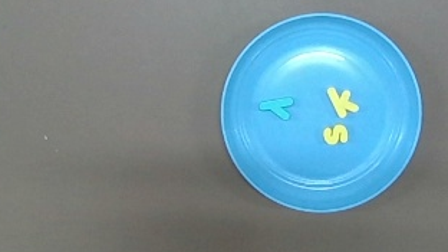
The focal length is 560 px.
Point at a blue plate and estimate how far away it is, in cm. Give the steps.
Location: (322, 104)
Endpoints: (231, 157), (410, 68)
Size in pixels = sqrt((410 - 231)^2 + (157 - 68)^2) = 200 px
True size ≈ 19.6 cm
Distance from the camera = focal length * true size / size in pixels = 560 * 19.6 / 200 = 54.9 cm
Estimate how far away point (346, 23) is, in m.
0.55
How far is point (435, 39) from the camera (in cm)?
56.4
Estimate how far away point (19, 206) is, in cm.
59.6
